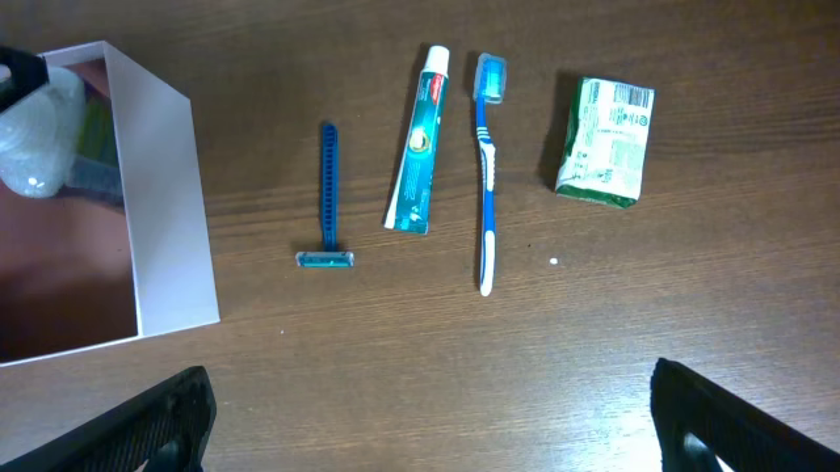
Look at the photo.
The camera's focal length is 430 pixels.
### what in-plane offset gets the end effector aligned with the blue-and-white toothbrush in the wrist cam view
Jog 5.7 centimetres to the right and 4.9 centimetres up.

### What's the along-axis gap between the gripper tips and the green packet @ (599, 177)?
Close to 22.2 centimetres.

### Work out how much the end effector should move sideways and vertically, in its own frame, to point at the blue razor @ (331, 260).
The alignment correction needed for the blue razor @ (331, 260) in gripper coordinates is 6.7 centimetres to the left and 8.2 centimetres down.

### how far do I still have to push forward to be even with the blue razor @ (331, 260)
21.7 centimetres from the fingertips.

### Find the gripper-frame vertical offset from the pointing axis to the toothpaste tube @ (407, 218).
The gripper's vertical error to the toothpaste tube @ (407, 218), expressed in its own frame, is 5.5 centimetres down.

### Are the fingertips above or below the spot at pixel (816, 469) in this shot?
In the shot, the fingertips are above the spot at pixel (816, 469).

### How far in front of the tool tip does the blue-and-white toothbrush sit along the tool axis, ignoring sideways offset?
Close to 28.6 centimetres.

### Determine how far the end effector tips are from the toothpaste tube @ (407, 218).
It measures 24.2 centimetres.

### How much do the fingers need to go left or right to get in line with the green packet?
Roughly 12.9 centimetres to the right for the green packet.

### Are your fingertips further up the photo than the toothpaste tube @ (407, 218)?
No.

